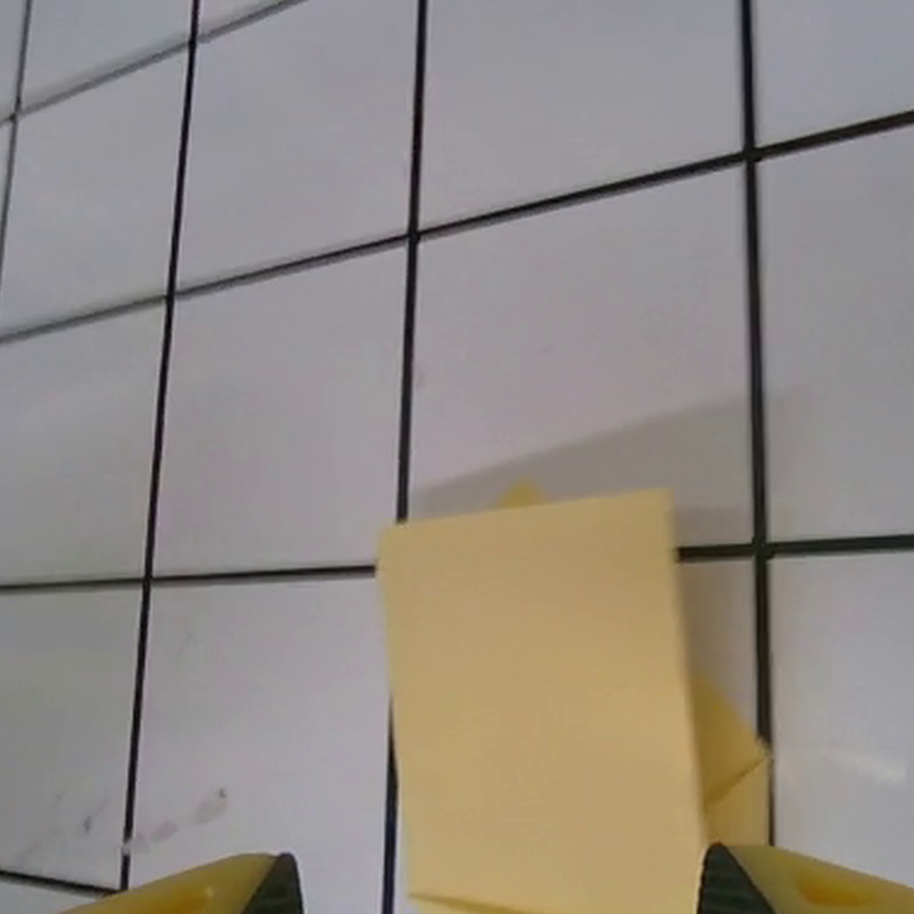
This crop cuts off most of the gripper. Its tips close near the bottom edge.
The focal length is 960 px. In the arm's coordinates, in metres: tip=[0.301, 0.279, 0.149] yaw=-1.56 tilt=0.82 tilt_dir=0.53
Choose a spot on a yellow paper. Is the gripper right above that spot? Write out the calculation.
Yellow paper: pixel (542, 709)
Spot straight below the gripper: (791, 815)
Offset right in the image ≈ -0.056 m
Offset up in the image ≈ 0.026 m
Image right, in the arm's axes = (cos(yaw), sin(yaw)) = (cos(-1.56), sin(-1.56)) = (0.011, -1.000)
Image up, in the arm's axes = (-sin(yaw), cos(yaw)) = (1.000, 0.011)
Move = offset right · image right + offset up · image up = -0.056 · (0.011, -1.000) + 0.026 · (1.000, 0.011) = (0.025, 0.056) m
New position = tip + move = (0.301, 0.279) + (0.025, 0.056) = (0.326, 0.335) m
Distance to move = √(0.025² + 0.056²) = 0.061 m
Lined up (within 0.02 m)? 0.061 ≥ 0.02, so no
